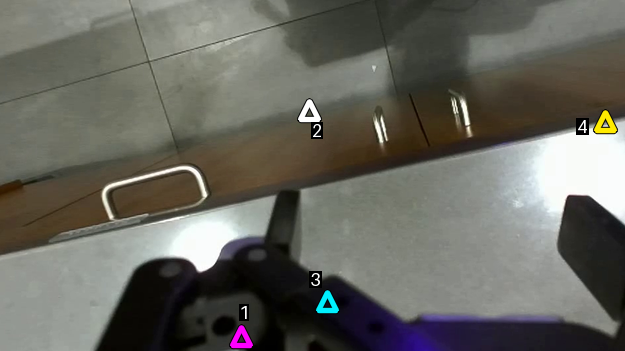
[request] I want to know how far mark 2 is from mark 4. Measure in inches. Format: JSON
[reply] {"answer_in": 35.7}
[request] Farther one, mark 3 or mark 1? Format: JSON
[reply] {"answer": "mark 1"}
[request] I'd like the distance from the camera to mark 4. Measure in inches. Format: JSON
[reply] {"answer_in": 11.3}
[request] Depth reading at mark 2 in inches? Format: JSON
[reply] {"answer_in": 45.9}
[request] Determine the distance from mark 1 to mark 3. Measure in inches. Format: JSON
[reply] {"answer_in": 1.4}
